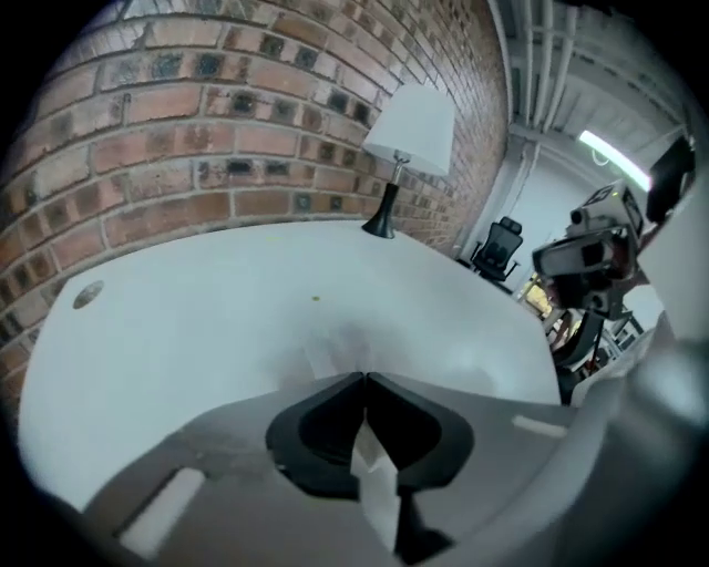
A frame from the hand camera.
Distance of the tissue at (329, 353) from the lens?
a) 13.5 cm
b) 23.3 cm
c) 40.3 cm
a
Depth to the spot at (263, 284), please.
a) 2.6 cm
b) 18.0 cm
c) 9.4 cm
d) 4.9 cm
b
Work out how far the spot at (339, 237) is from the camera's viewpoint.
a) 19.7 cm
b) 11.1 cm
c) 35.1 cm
c
